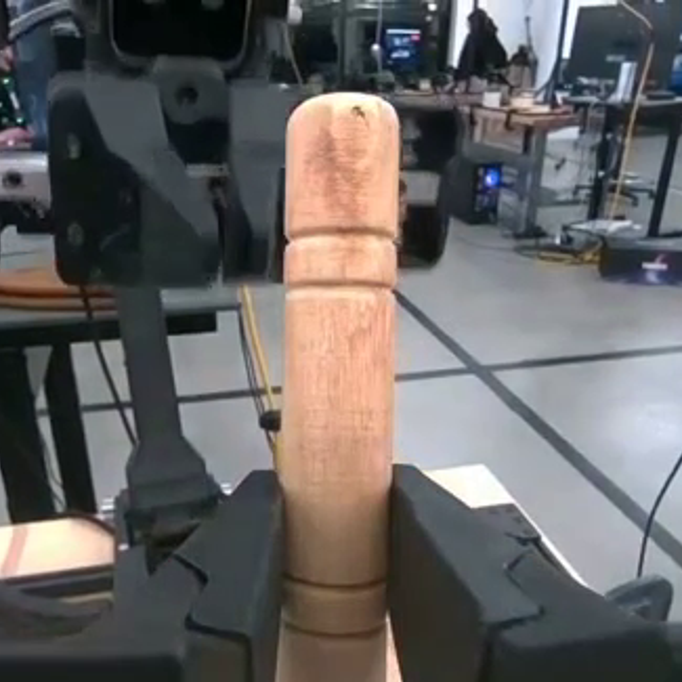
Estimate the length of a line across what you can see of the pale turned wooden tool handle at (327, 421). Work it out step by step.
Real span ~ 1.6 cm
Edge pixels: (282, 421), (391, 423)
Apparent span = sqrt((391 - 282)**2 + (423 - 421)**2) = 109 px
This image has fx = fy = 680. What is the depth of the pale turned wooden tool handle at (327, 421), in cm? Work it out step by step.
Depth = focal length * real span / apparent span = 680 * 1.6 / 109 = 10.0 cm
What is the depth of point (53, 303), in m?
1.023
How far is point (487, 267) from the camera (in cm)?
448.8
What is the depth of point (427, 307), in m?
3.869
